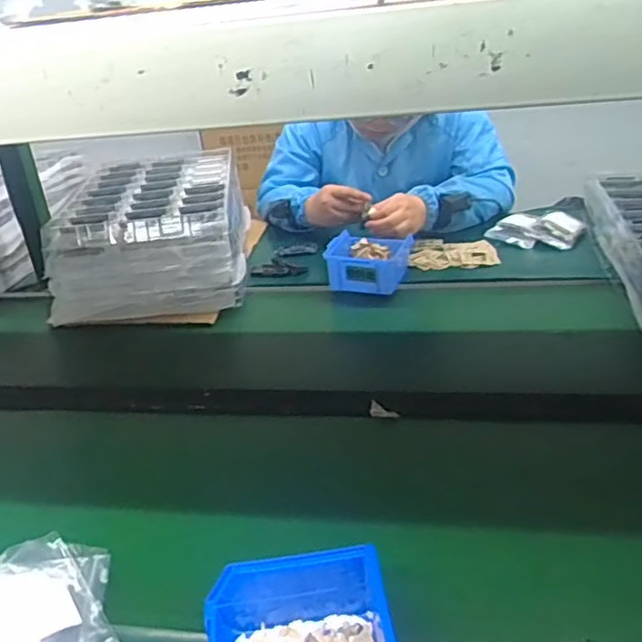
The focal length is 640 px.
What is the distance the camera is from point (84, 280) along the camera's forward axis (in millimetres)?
981

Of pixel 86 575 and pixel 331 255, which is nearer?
pixel 86 575

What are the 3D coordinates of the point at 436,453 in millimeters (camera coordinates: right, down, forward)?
(136, 156, 777)

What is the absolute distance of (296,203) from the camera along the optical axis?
1.214 m

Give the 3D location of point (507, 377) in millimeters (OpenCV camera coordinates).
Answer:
(256, 76, 898)

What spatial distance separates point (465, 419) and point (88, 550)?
440mm

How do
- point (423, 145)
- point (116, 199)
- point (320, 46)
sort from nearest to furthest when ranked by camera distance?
point (320, 46)
point (116, 199)
point (423, 145)

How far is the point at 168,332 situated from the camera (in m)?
1.037

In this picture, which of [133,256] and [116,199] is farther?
[116,199]

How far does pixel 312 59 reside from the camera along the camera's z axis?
299 millimetres

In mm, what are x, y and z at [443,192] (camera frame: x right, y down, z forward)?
(221, -234, 1158)

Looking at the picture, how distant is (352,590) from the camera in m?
0.540

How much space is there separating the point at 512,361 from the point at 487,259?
23.6 centimetres

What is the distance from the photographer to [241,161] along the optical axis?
6.727ft

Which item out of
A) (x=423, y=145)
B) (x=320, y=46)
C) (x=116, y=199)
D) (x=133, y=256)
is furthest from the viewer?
(x=423, y=145)

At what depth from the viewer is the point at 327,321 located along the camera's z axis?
101.4cm

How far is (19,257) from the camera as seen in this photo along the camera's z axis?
3.793 feet

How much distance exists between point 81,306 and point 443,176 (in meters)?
0.750

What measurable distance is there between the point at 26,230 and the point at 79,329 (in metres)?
0.200

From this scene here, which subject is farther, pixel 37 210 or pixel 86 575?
pixel 37 210

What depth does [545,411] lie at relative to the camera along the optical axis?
777mm

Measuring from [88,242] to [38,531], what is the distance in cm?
46.0

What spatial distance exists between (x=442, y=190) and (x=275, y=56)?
895 mm
